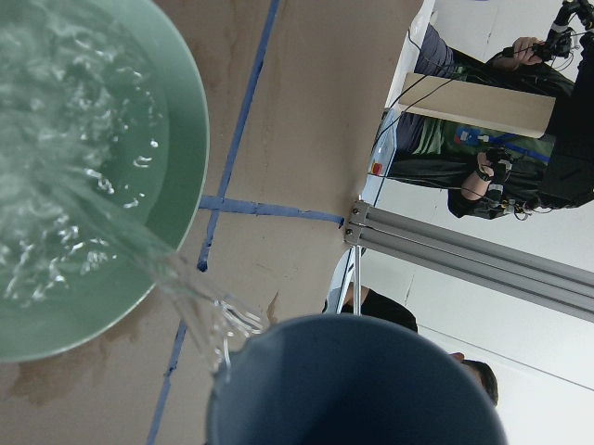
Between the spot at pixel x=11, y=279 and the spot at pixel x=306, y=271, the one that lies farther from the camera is the spot at pixel x=306, y=271.
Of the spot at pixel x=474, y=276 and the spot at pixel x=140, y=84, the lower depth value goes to the spot at pixel x=140, y=84.
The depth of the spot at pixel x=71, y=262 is 17.5 cm.
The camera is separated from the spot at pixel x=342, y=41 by 42.4 cm.
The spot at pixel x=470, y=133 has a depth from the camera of 151.5 cm.
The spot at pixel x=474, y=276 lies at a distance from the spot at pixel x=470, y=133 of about 106.7 cm.
